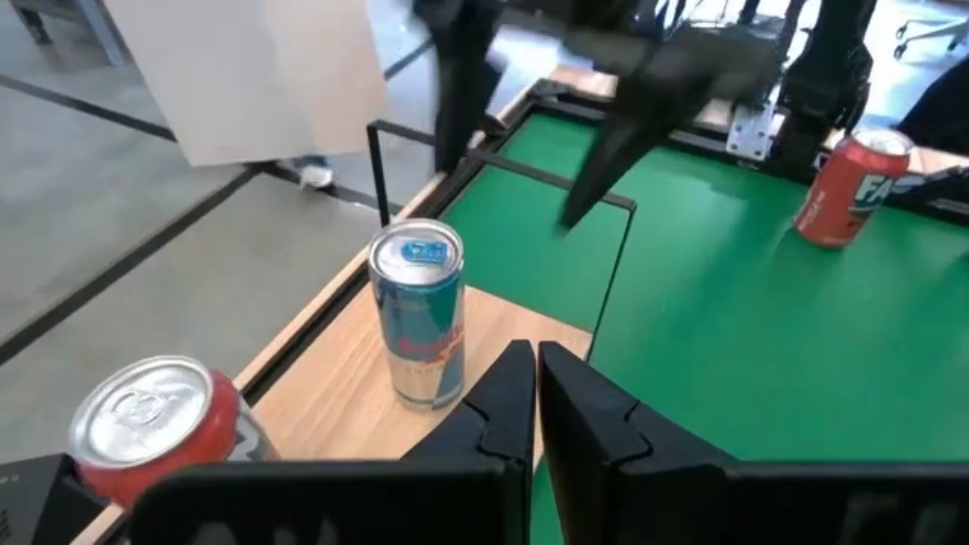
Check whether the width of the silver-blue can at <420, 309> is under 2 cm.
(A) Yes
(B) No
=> B
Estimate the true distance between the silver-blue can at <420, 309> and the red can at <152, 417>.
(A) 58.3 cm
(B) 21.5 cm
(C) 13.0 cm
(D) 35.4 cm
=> C
